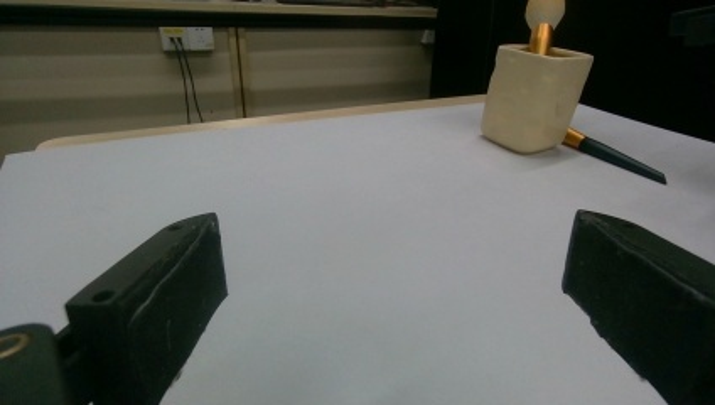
(1) What distance is the spot at pixel column 388, row 54 from the camera at? Use a full sentence.
Solution: Along the camera's viewing axis, the spot at pixel column 388, row 54 is 1.744 m out.
(2) Given the spot at pixel column 437, row 186 and the spot at pixel column 452, row 289, return the one closer to the camera. Use a full sentence.
Solution: Looking at the spot at pixel column 437, row 186 and the spot at pixel column 452, row 289, the camera sits closer to the spot at pixel column 452, row 289.
(3) For this photo, is the spot at pixel column 144, row 284 or the spot at pixel column 631, row 105 closer to the camera? Use a full sentence.
Solution: Of the spot at pixel column 144, row 284 and the spot at pixel column 631, row 105, the lower depth value goes to the spot at pixel column 144, row 284.
(4) Which of these two is further from the camera: the spot at pixel column 415, row 98, the spot at pixel column 338, row 277? Use a full sentence.
Solution: Seen from the camera, of the spot at pixel column 415, row 98 and the spot at pixel column 338, row 277 the further one is the spot at pixel column 415, row 98.
